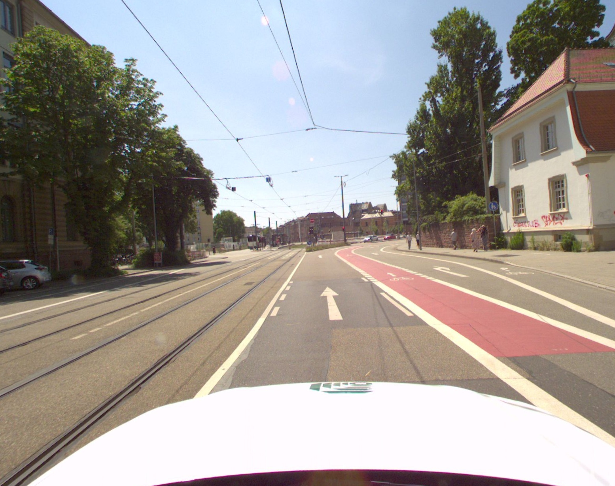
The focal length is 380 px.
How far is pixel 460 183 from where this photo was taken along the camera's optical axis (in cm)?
3548

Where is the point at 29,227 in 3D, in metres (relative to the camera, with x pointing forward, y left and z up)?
(27.19, 18.48, 1.03)

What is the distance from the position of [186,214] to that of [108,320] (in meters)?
28.1

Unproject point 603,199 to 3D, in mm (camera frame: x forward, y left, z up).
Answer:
(16452, -13501, 1974)

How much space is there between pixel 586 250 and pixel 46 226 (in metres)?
33.4

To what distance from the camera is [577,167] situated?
57.0 feet

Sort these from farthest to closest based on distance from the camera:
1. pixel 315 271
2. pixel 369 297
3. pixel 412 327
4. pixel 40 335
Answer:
pixel 315 271 > pixel 369 297 > pixel 40 335 > pixel 412 327

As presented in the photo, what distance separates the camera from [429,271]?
14992mm

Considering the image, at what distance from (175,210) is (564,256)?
106 feet

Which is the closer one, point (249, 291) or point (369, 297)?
point (369, 297)

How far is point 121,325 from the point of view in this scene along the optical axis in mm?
7964

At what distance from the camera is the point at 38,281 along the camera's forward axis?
19.2 metres

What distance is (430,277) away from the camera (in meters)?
12.9

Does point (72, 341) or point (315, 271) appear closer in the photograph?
point (72, 341)

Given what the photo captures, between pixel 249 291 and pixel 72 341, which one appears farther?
pixel 249 291

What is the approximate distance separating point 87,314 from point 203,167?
99.0ft

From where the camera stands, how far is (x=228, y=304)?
375 inches

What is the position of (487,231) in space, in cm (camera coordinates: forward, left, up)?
(2427, -1186, 75)

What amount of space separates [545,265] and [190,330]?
13.5 meters

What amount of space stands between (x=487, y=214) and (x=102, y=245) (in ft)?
89.3

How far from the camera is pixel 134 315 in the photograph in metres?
8.98

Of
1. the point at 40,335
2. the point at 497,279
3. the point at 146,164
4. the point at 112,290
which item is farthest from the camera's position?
the point at 146,164

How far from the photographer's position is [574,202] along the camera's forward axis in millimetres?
17751
